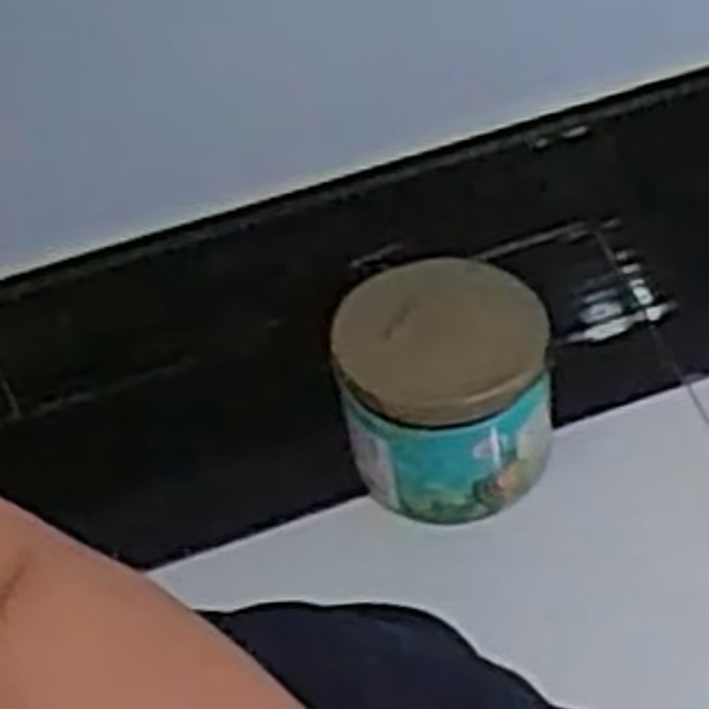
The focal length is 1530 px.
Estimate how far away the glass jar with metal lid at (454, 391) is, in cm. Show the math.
Edge pixels: (440, 257), (440, 525)
Physical size ≈ 17.0 cm
Apparent size = 525 − 257 = 268 px
Depth = focal length × physical size ÷ apparent size = 1530 × 17.0 ÷ 268 = 97.1 cm
